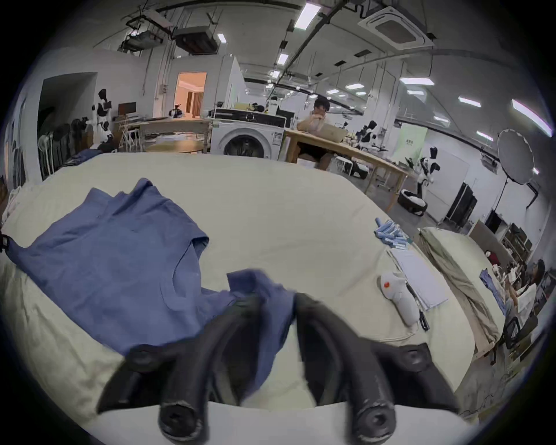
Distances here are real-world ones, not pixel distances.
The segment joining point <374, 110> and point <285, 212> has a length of 684cm.
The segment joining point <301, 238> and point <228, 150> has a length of 122cm.
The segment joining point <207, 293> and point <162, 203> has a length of 25cm.
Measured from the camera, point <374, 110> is 452cm away.
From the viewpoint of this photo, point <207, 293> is 21cm away.
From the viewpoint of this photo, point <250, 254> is 29cm away.
